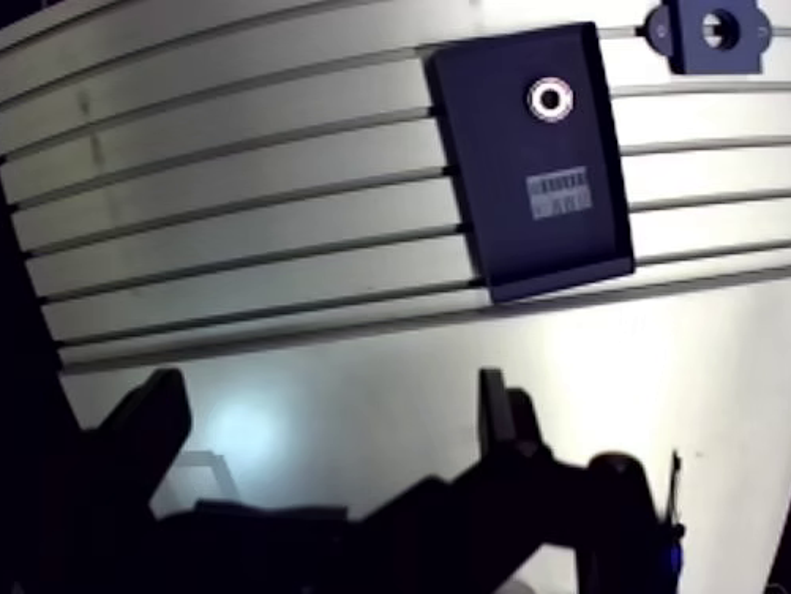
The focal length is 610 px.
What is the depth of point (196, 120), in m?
0.458
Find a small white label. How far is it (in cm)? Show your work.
Location: (559, 190)
Opposite edges: (528, 199), (587, 187)
Span in the image = √((587 − 528)² + (199 − 187)²) = 60 px
Physical span ≈ 5.1 cm
Distance from the camera = focal length × physical span ÷ span in the image = 610 × 5.1 ÷ 60 = 51.9 cm
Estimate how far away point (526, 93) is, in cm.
45.0
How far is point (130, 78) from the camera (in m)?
0.440
